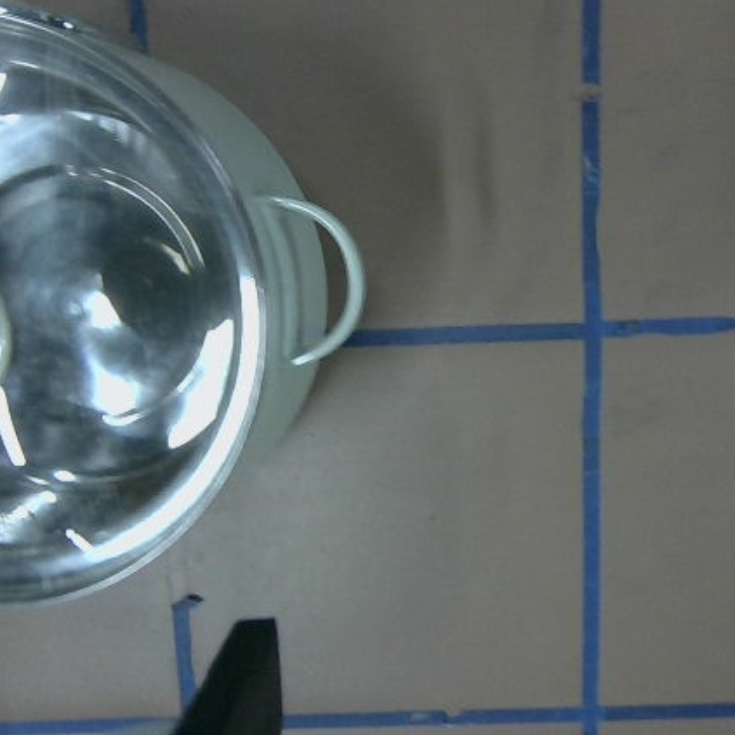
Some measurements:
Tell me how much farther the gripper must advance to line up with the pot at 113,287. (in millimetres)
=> 256mm
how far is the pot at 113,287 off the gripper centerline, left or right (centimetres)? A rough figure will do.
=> 19cm left
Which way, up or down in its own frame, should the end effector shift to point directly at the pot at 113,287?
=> up
